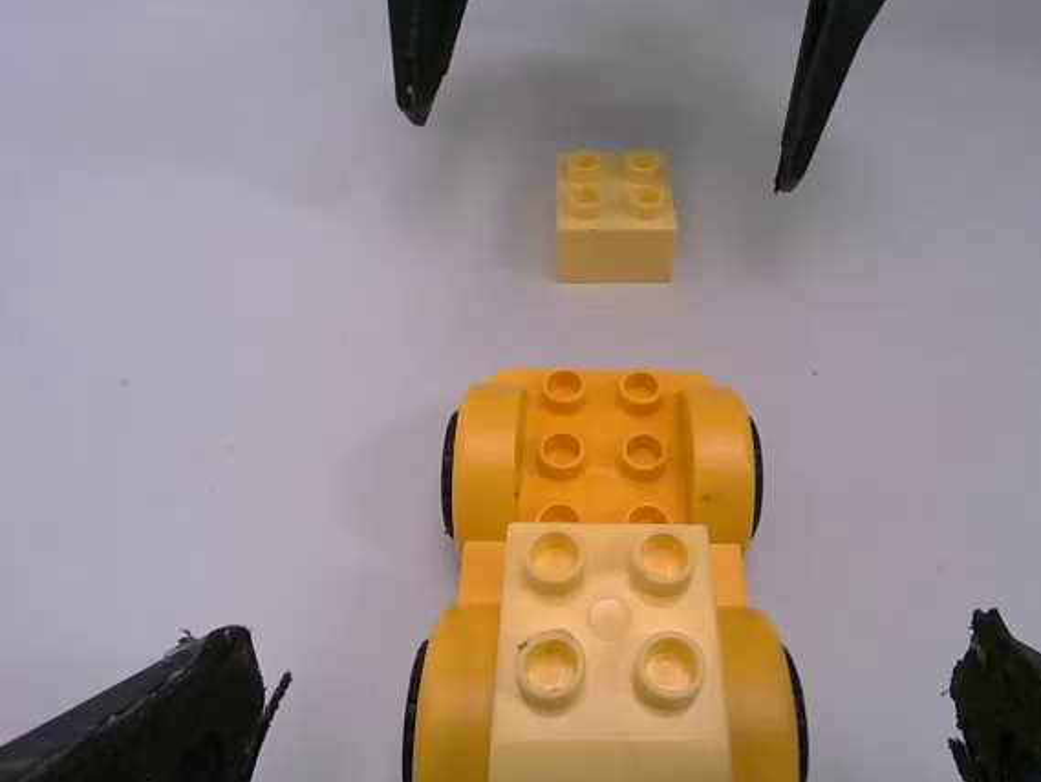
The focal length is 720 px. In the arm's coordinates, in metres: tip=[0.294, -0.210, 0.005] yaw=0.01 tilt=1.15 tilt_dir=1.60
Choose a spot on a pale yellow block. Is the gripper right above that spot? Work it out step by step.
Pale yellow block: at (610, 773)
Where the gripper would land: (605, 683)
Error right in the picture ≈ 0.000 m
Error up in the picture ≈ -0.011 m
Picture right, in the arm's axes = (cos(yaw), sin(yaw)) = (cos(0.01), sin(0.01)) = (1.000, 0.010)
Picture up, in the arm's axes = (-sin(yaw), cos(yaw)) = (-0.010, 1.000)
Move = error right × picture right + error up × picture up = 0.000 × (1.000, 0.010) + (-0.011) × (-0.010, 1.000) = (0.000, -0.011) m
New position = tip + move = (0.294, -0.210) + (0.000, -0.011) = (0.294, -0.221) m
Length of the move = √(0.000² + (-0.011)²) = 0.011 m
Lined up (within 0.02 m)? 0.011 < 0.02, so yes
